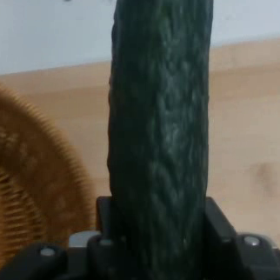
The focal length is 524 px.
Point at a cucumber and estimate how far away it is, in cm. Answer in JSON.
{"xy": [163, 122], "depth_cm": 15.0}
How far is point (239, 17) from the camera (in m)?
0.395
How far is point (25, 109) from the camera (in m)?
0.319
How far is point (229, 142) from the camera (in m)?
0.369
